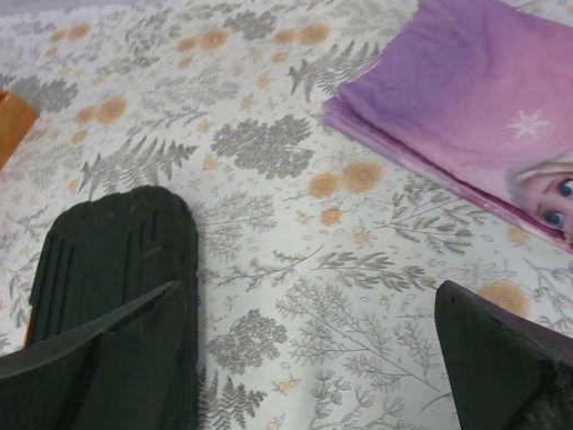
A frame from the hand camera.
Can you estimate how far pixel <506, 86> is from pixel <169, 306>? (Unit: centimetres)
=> 41.5cm
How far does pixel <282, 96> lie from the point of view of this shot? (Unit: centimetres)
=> 53.2cm
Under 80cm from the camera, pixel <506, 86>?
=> yes
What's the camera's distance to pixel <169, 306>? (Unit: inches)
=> 5.3in
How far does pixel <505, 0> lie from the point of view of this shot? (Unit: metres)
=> 0.516m
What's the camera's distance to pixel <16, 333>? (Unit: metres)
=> 0.461m
